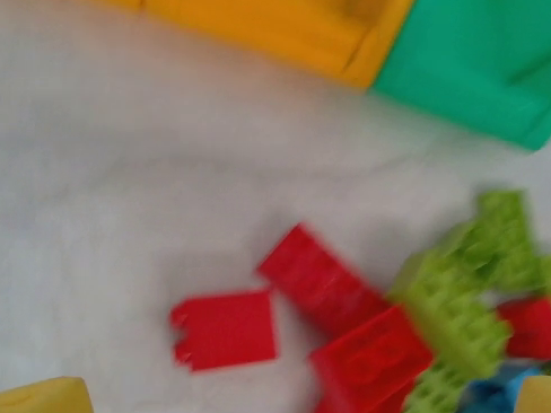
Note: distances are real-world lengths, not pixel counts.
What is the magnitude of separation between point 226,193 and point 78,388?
0.155m

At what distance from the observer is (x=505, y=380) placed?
225mm

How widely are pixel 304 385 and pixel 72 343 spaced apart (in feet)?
0.366

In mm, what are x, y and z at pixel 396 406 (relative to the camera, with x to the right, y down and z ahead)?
(60, 99, 209)

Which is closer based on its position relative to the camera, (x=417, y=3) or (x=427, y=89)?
(x=417, y=3)

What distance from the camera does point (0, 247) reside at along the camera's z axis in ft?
0.657

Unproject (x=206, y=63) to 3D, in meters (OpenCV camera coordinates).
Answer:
(-0.038, -0.079, 0.253)

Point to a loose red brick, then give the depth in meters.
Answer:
(225,330), 0.196 meters

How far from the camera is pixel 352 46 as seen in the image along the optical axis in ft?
0.773

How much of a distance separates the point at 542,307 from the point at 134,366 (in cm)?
21.9

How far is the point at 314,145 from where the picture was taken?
260mm

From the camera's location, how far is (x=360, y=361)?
0.191m

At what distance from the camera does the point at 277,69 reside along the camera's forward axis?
265 millimetres

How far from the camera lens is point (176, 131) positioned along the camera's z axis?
238 mm

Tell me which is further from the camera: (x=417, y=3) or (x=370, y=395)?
(x=417, y=3)

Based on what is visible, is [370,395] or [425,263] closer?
[370,395]

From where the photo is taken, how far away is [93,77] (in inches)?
9.16

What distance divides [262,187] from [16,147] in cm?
11.9
